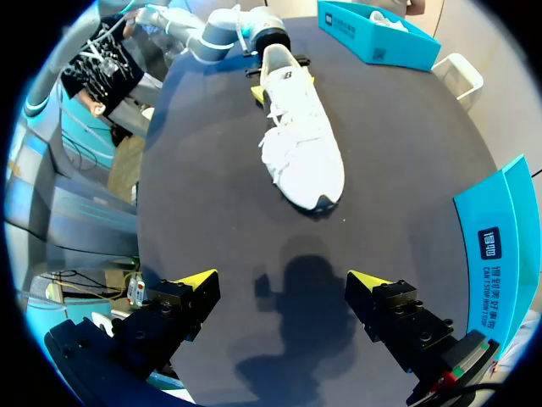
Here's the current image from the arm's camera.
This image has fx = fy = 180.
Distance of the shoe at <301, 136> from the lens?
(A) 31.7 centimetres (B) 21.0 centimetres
B

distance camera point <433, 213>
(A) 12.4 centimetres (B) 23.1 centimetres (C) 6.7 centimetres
B

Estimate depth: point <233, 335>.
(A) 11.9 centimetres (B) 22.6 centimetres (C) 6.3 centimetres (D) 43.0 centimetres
B

